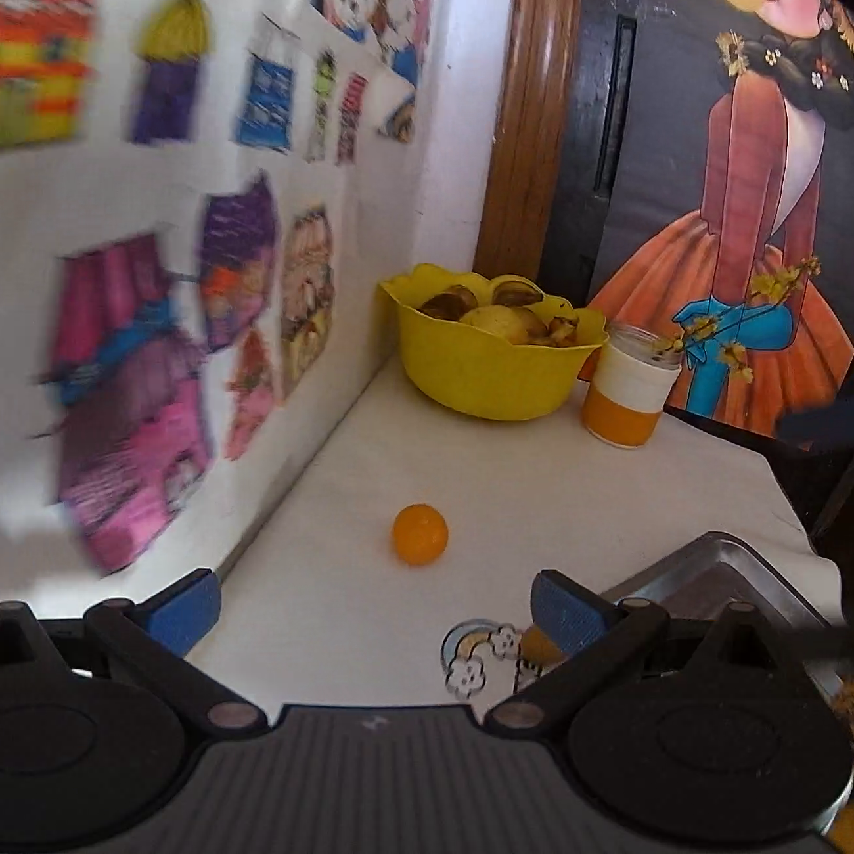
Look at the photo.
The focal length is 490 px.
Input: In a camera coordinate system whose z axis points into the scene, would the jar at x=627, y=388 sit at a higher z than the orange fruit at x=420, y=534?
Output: yes
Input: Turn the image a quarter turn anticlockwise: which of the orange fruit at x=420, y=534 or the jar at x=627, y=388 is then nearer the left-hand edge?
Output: the jar
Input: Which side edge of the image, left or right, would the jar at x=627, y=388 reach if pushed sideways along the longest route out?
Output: left
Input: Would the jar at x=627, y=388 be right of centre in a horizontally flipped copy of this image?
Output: no
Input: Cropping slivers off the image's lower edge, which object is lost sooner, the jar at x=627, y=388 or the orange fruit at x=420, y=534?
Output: the orange fruit
